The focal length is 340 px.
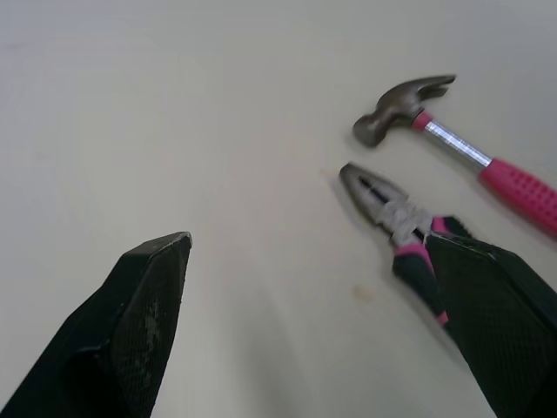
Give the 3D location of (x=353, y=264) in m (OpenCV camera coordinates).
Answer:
(0.043, 0.032, 0.204)

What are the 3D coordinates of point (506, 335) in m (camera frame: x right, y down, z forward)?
(0.045, 0.025, 0.068)

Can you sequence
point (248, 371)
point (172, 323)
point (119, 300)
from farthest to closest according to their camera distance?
point (248, 371), point (172, 323), point (119, 300)

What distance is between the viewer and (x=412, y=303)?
19.4 cm

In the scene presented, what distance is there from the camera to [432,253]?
9.8 centimetres

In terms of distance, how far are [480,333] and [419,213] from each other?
138 mm

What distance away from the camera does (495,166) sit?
0.681ft

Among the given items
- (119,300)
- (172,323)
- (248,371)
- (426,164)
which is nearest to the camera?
(119,300)

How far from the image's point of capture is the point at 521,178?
0.203m

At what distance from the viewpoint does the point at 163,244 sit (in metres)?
0.083

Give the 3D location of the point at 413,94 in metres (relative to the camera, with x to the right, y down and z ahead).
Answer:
(0.088, -0.077, 0.227)

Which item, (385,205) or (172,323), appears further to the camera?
(385,205)

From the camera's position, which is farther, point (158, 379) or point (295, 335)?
point (295, 335)

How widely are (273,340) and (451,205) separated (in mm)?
136

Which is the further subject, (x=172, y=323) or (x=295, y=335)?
(x=295, y=335)

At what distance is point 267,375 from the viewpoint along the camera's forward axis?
183 mm

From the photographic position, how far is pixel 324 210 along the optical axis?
21.7cm

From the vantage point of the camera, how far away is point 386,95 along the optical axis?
233mm

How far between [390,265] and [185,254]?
0.460ft

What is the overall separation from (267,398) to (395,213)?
12.5 centimetres

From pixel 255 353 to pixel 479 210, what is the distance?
16.0 cm

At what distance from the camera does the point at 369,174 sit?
21.4cm
